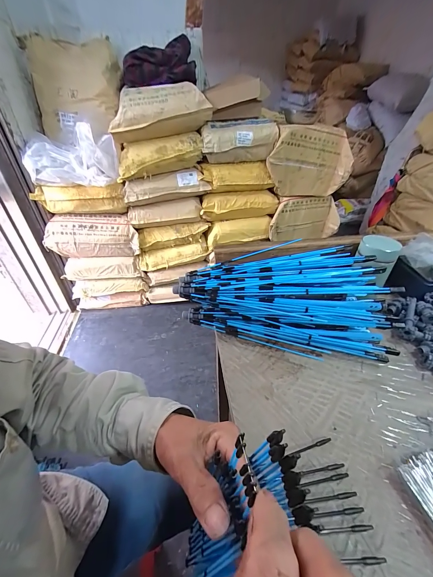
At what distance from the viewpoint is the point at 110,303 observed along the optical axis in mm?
1518

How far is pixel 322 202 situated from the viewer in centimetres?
136.1

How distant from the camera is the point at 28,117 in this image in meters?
1.15

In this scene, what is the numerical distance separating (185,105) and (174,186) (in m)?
0.33

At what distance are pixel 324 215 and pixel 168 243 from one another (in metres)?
0.91

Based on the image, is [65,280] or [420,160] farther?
[420,160]

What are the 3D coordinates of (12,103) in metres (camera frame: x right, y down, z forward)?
(-0.856, -0.776, 1.039)

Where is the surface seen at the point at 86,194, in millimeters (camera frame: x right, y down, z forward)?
(-613, -446, 1170)

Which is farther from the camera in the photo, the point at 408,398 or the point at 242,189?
the point at 242,189

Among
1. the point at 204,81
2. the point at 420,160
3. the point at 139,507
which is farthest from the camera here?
the point at 420,160

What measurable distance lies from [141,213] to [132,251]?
0.22m

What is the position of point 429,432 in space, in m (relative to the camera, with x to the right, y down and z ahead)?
(0.254, 0.171, 0.295)

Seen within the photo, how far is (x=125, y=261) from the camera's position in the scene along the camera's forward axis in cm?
139.4

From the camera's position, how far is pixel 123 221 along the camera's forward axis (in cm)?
129.8

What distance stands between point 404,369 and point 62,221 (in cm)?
142.4

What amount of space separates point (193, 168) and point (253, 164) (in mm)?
306

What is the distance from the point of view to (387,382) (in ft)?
1.14

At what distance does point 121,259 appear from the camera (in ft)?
4.56

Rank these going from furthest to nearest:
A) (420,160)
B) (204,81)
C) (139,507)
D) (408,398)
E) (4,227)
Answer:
(420,160) → (204,81) → (4,227) → (139,507) → (408,398)

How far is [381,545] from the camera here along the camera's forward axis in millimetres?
221

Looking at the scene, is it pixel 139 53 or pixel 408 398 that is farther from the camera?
pixel 139 53

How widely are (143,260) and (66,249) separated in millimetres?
379

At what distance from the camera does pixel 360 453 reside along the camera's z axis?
278 mm
